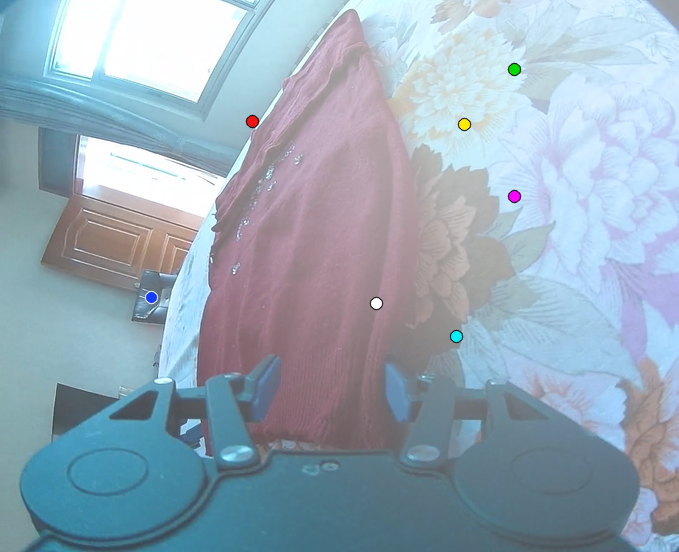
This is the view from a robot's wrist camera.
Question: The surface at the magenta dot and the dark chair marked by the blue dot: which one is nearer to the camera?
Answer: The surface at the magenta dot

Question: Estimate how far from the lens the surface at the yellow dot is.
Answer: 15.6 centimetres

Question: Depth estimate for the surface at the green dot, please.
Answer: 12.6 centimetres

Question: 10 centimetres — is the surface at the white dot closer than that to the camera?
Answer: Nope

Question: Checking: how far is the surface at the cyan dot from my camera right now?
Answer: 13.5 centimetres

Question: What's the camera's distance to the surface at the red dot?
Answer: 200.1 centimetres

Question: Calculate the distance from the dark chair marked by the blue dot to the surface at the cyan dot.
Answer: 251.6 centimetres

